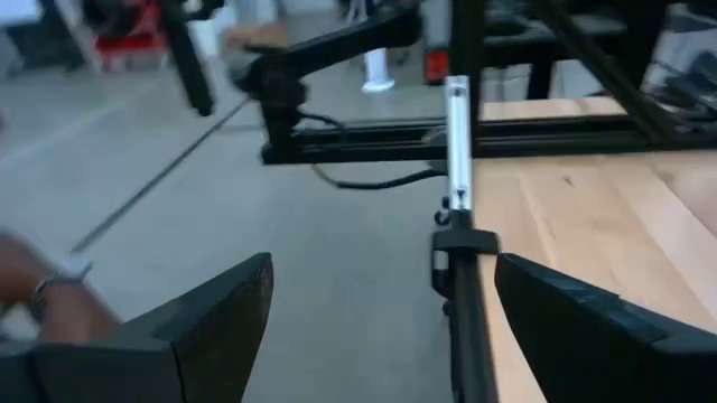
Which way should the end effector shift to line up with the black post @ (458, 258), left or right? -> Right
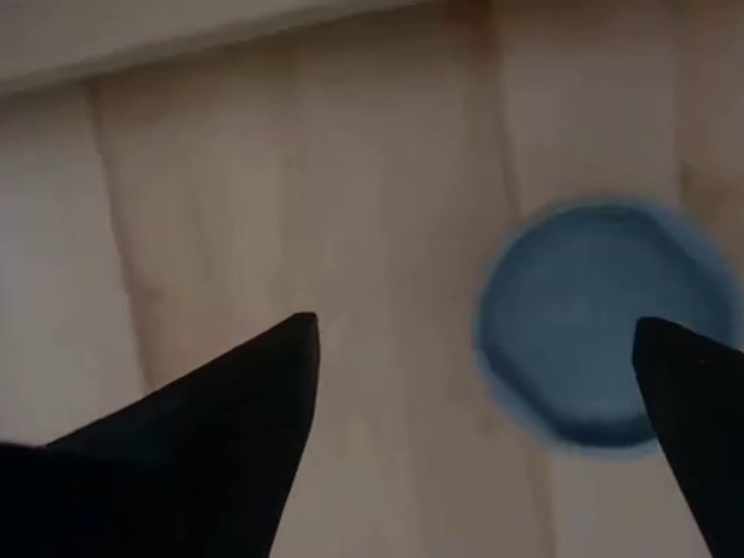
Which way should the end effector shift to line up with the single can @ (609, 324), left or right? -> Right
